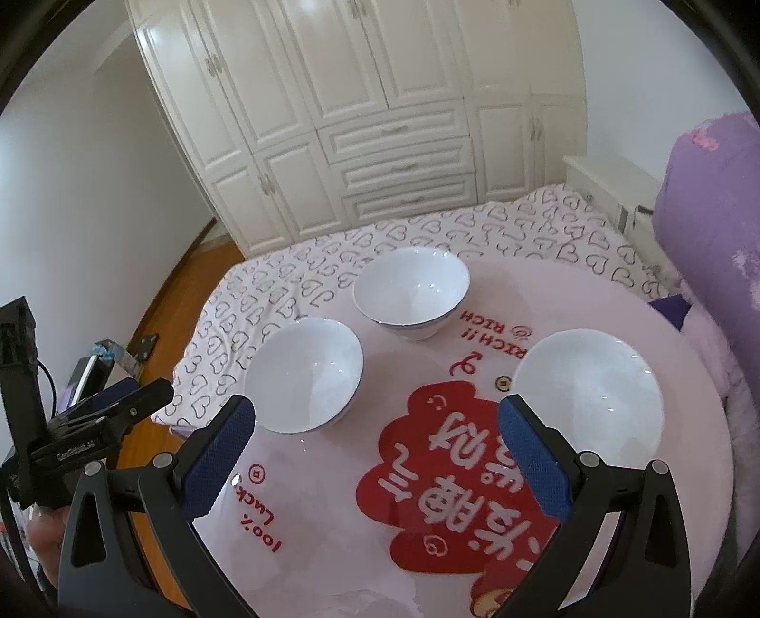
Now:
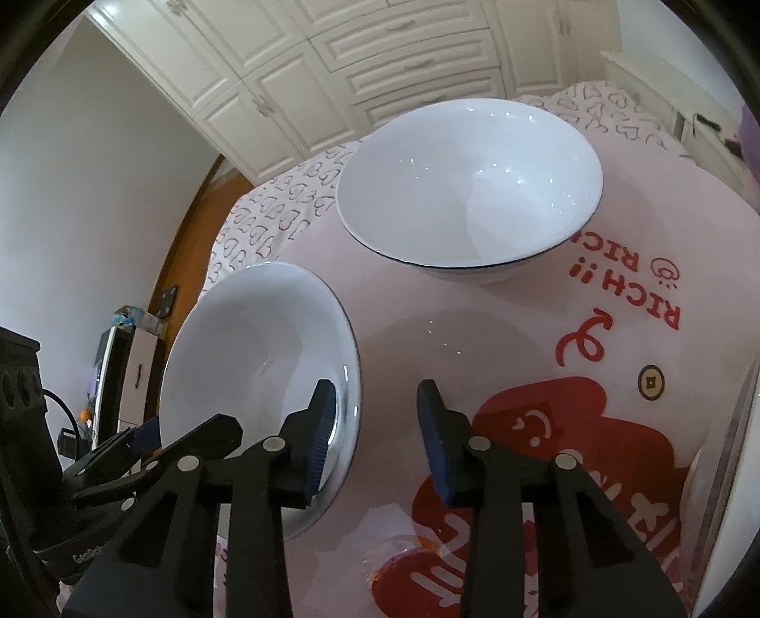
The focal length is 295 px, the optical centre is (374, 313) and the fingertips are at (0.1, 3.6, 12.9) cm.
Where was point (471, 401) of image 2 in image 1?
[406, 391]
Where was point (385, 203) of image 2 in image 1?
[376, 299]
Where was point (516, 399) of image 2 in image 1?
[429, 390]
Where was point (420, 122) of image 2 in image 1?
[394, 257]
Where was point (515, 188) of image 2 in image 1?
[435, 294]
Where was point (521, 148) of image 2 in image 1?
[443, 274]
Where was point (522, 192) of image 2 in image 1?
[438, 296]
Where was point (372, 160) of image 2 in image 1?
[370, 274]
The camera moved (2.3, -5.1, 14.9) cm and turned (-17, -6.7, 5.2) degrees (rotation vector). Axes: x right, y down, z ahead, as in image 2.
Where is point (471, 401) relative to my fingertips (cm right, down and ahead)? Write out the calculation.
Same point in image 1: (406, 391)
Lens distortion: small
With the camera's turn undone = (406, 391) rotated by (17, 6.7, -5.2) degrees = (443, 298)
Disparity in y = 298 - 401 = -103 px
Pixels from centre = 298 - 313 = -15 px
Depth = (focal length × move down - pixels from centre × move ahead) / disparity = (295 × (-5.1) - (-15) × 14.9) / (-103) = (-1504.5 - (-223.5)) / (-103) = -1281 / (-103) = 12.4 cm
Right of the camera ≈ 4.4 cm
Down from the camera ≈ 4.0 cm
Offset = (right, down, depth) - fingertips = (4.4, 4.0, 12.4) - (0.1, 3.6, 12.9) = (4.3, 0.4, -0.5) cm
Would the fingertips close on that exact spot? maybe
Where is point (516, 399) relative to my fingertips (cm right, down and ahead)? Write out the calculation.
Same point in image 1: (429, 390)
Lens distortion: significant, but it mostly cancels in the depth
With the camera's turn undone = (429, 390) rotated by (17, 6.7, -5.2) degrees = (466, 295)
Disparity in y = 295 - 399 = -104 px
Pixels from centre = 295 - 313 = -18 px
Depth = (focal length × move down - pixels from centre × move ahead) / disparity = (295 × (-5.1) - (-18) × 14.9) / (-104) = (-1504.5 - (-268.2)) / (-104) = -1236.3 / (-104) = 11.9 cm
Right of the camera ≈ 6.5 cm
Down from the camera ≈ 3.9 cm
Offset = (right, down, depth) - fingertips = (6.5, 3.9, 11.9) - (0.1, 3.6, 12.9) = (6.4, 0.3, -1.0) cm
Would the fingertips close on that exact spot? no
